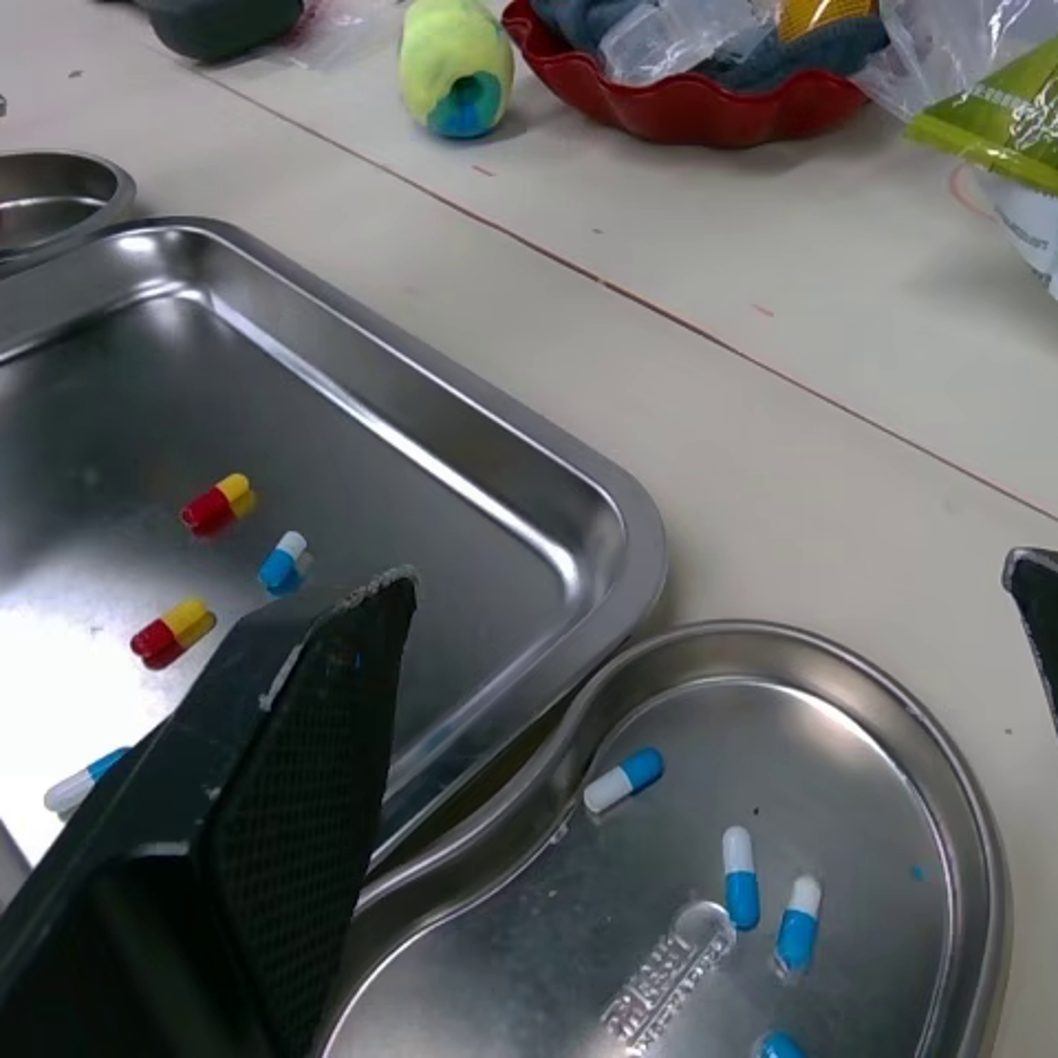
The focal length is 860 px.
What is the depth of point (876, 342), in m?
0.346
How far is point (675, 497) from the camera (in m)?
0.286
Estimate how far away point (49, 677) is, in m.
0.241
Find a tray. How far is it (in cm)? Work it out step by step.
Location: (556, 931)
Edge pixels: (446, 839), (995, 839)
Span in pixels = 995 - 446 = 549 px
Real span ~ 12.3 cm
Depth = focal length * real span / span in pixels = 860 * 12.3 / 549 = 19.3 cm
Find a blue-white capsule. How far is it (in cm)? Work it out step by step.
Location: (801, 915)
Edge pixels: (790, 971), (808, 878)
Span in pixels = sqrt((808 - 790)**2 + (971 - 878)**2) = 95 px
Real span ~ 2.0 cm
Depth = focal length * real span / span in pixels = 860 * 2.0 / 95 = 18.1 cm
